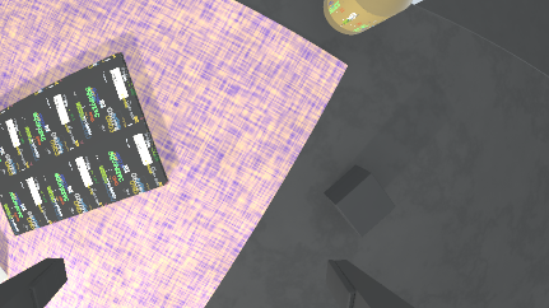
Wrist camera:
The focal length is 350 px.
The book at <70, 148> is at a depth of twenty-seven centimetres.
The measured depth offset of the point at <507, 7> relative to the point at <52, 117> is seventy-two centimetres.
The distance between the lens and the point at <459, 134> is thirty-three centimetres.
